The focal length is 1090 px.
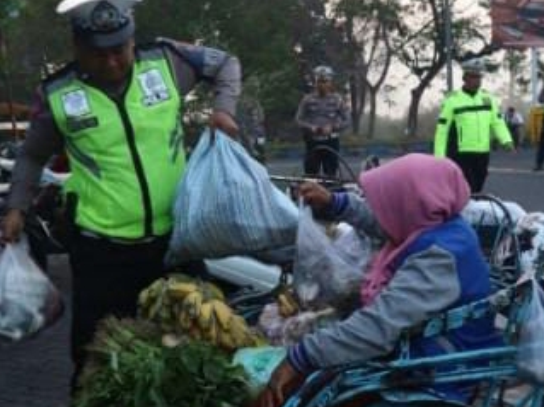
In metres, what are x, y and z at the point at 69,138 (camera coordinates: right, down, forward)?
(-0.70, -0.23, 3.83)

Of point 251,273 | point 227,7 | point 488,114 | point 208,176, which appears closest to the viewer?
point 208,176

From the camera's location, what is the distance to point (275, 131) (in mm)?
36200

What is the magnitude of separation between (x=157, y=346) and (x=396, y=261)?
28.9 inches

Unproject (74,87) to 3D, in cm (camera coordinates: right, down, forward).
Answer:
(-68, -40, 381)

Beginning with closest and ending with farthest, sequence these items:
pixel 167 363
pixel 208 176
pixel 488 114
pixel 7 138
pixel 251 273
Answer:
pixel 167 363
pixel 208 176
pixel 251 273
pixel 488 114
pixel 7 138

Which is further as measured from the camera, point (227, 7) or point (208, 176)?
point (227, 7)

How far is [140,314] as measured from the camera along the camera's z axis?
3.50 metres

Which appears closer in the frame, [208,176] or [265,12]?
[208,176]

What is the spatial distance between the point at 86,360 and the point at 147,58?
1075mm

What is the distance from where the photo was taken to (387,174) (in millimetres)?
3235

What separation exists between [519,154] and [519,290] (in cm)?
2154

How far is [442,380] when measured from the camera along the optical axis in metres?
3.12

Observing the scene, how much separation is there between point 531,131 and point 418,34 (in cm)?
562

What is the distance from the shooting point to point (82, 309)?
3.94 meters

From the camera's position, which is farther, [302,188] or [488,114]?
[488,114]

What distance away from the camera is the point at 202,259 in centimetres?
392

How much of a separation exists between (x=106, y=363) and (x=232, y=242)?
26.9 inches

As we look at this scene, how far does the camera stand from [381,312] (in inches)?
119

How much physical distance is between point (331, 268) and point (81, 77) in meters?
1.12

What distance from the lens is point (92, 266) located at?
3.88 m

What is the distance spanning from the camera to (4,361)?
21.1ft

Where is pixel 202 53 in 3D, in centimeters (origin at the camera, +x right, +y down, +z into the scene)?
(-26, -56, 408)
